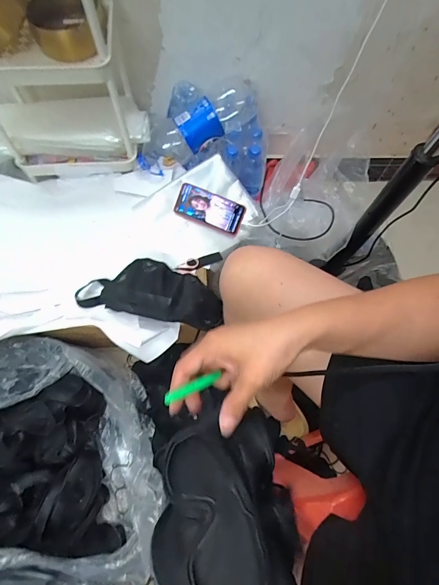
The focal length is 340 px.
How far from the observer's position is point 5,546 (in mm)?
803

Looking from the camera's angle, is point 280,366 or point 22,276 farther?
point 22,276

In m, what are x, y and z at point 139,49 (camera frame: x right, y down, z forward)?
(-0.198, -0.600, 0.853)

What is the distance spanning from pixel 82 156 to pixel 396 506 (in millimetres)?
936

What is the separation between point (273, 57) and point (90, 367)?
2.849 feet

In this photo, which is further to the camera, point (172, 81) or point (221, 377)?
point (172, 81)

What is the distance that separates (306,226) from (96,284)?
0.525 metres

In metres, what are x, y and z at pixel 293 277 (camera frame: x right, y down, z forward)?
(0.106, -0.022, 0.493)

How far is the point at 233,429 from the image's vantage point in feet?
1.066

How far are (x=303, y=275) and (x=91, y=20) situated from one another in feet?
1.841

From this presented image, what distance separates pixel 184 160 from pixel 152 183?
11.2cm

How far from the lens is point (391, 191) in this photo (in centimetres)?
72.5

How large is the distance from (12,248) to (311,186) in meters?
0.813

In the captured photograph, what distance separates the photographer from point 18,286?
81.4 centimetres

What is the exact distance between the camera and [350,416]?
440 millimetres

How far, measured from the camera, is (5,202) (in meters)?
0.900

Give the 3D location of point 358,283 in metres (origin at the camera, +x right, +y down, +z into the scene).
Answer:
(0.423, -0.026, 1.046)

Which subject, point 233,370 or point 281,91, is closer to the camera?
point 233,370

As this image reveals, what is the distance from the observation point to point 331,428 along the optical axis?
0.475m

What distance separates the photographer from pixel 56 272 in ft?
2.782

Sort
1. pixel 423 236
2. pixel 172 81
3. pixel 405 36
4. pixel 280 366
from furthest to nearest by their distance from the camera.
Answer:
pixel 423 236
pixel 172 81
pixel 405 36
pixel 280 366

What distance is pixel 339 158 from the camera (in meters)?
1.157

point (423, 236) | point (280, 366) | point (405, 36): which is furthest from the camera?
point (423, 236)
